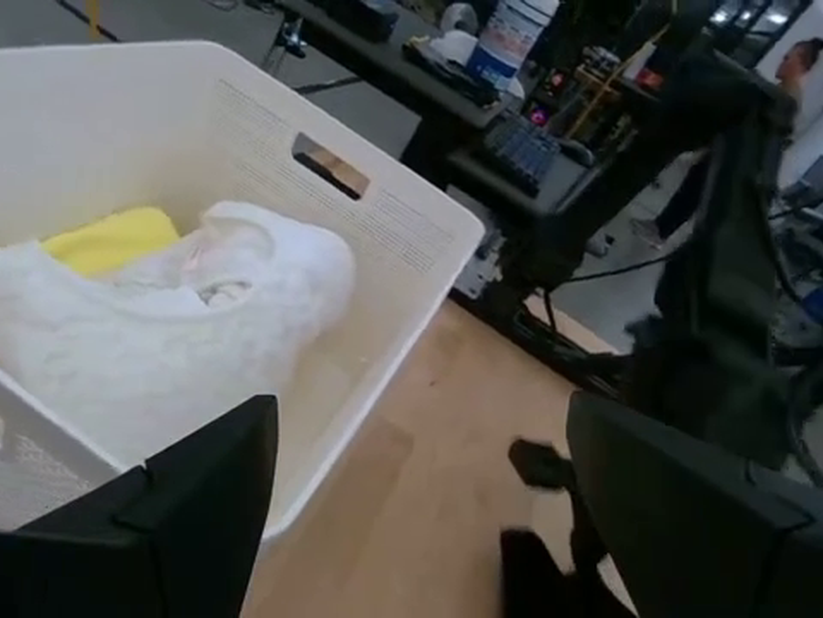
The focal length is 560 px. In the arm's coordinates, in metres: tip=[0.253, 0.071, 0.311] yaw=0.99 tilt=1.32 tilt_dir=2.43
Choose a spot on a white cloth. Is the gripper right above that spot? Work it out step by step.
White cloth: pixel (144, 349)
Going straight down, the gripper lands: below the picture
Offset right in the picture ≈ -0.074 m
Offset up in the picture ≈ 0.185 m
Picture right, in the arm's axes = (cos(yaw), sin(yaw)) = (cos(0.99), sin(0.99)) = (0.549, 0.836)
Picture up, in the arm's axes = (-sin(yaw), cos(yaw)) = (-0.836, 0.549)
Move = offset right * picture right + offset up * picture up = -0.074 * (0.549, 0.836) + 0.185 * (-0.836, 0.549) = (-0.195, 0.040) m
New position = tip + move = (0.253, 0.071) + (-0.195, 0.040) = (0.058, 0.111) m
Length of the move = sqrt((-0.195)^2 + 0.040^2) = 0.199 m
Lined up (within 0.02 m)? 0.199 >= 0.02, so no
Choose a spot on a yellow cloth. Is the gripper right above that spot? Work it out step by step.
Yellow cloth: pixel (132, 232)
Going straight down, the gripper lands: below the picture
Offset right in the picture ≈ -0.131 m
Offset up in the picture ≈ 0.354 m
Picture right, in the arm's axes = (cos(yaw), sin(yaw)) = (cos(0.99), sin(0.99)) = (0.549, 0.836)
Picture up, in the arm's axes = (-sin(yaw), cos(yaw)) = (-0.836, 0.549)
Move = offset right * picture right + offset up * picture up = -0.131 * (0.549, 0.836) + 0.354 * (-0.836, 0.549) = (-0.368, 0.085) m
New position = tip + move = (0.253, 0.071) + (-0.368, 0.085) = (-0.115, 0.156) m
Length of the move = sqrt((-0.368)^2 + 0.085^2) = 0.378 m
Lined up (within 0.02 m)? 0.378 >= 0.02, so no
